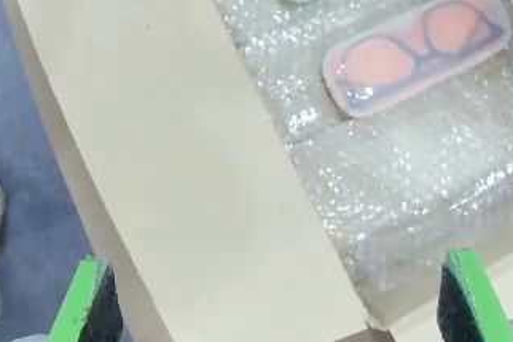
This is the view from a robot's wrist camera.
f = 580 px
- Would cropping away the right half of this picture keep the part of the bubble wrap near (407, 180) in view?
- No.
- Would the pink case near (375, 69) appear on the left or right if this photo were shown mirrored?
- Left.
